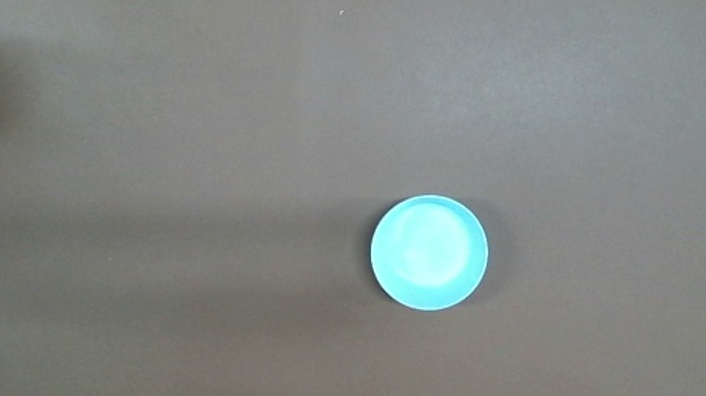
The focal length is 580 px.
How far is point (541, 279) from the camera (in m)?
0.642
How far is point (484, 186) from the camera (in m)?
0.627
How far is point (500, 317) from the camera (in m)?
0.650
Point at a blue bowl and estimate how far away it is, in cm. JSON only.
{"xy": [428, 249], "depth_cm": 63.3}
